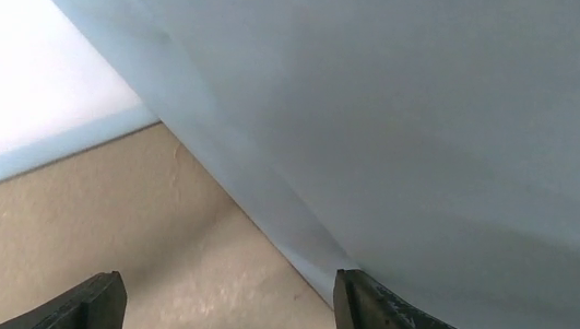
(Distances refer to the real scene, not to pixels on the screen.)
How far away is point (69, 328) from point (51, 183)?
0.076m

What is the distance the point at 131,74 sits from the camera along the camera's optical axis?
0.527ft

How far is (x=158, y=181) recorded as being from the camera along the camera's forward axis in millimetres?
180

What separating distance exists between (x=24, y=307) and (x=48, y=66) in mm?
85

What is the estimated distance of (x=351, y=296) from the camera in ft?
0.439

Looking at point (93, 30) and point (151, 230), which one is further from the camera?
point (151, 230)

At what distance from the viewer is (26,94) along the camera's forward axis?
150mm

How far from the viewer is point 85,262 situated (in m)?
0.167

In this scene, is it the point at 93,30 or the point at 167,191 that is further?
the point at 167,191

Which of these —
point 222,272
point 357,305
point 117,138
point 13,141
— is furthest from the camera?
point 222,272

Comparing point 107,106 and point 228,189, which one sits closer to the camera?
point 107,106

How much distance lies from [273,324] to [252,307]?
14 millimetres

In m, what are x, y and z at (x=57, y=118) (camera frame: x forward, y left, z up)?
(0.156, 0.080, 0.016)

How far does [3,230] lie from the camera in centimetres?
15.3

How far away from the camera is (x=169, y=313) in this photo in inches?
7.20

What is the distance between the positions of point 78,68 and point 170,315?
100mm

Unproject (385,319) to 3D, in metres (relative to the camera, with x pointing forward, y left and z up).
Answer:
(0.104, -0.021, -0.035)

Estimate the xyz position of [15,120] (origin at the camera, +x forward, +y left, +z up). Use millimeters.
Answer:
(150, 91, 15)

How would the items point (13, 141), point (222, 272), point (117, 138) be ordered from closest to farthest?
point (13, 141) → point (117, 138) → point (222, 272)

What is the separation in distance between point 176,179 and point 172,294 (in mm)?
46

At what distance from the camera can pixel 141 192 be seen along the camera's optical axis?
6.95 inches

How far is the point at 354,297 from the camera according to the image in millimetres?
132

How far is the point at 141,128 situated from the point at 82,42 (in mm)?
36
